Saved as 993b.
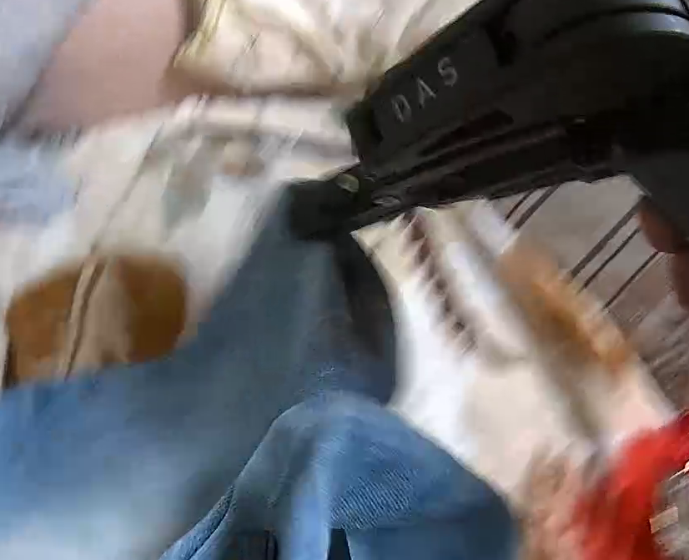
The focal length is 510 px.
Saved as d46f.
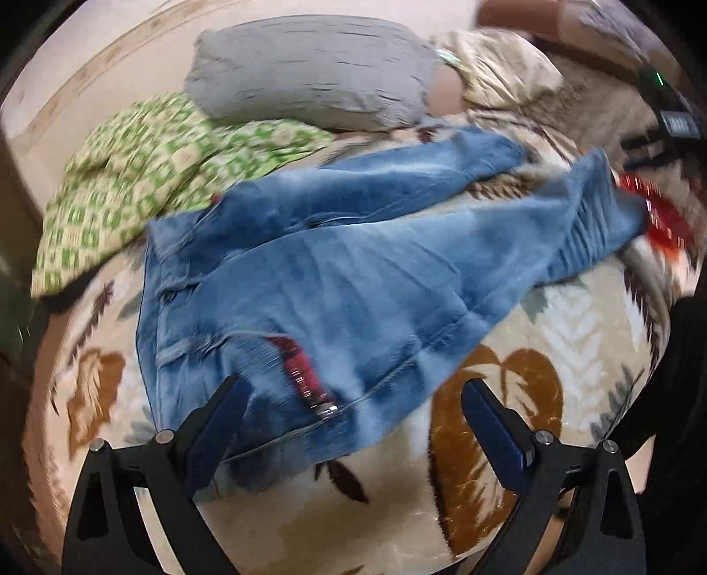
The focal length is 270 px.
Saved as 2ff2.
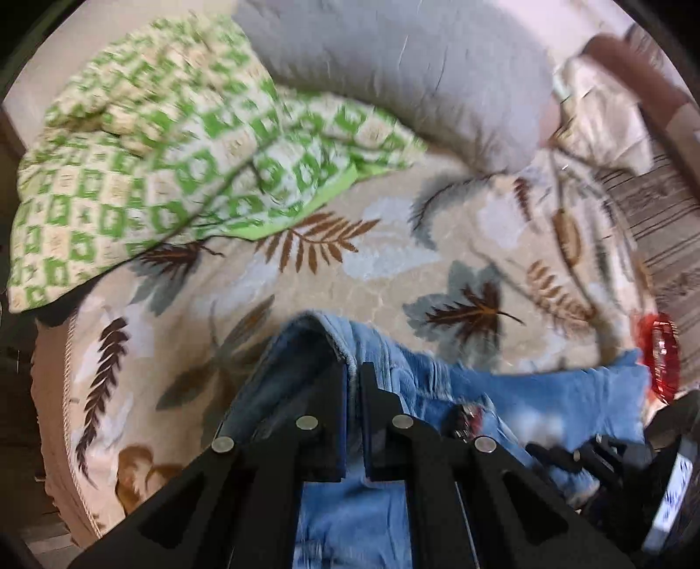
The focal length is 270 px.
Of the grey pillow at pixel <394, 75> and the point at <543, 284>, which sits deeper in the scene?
the point at <543, 284>
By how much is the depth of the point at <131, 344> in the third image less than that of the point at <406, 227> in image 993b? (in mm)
130 millimetres
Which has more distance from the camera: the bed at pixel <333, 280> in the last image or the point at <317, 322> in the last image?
the bed at pixel <333, 280> in the last image
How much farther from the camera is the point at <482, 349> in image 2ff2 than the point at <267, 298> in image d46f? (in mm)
77 millimetres
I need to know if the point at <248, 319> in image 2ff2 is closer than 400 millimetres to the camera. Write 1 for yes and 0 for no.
1
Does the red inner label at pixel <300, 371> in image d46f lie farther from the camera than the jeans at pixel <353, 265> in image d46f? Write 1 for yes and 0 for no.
0
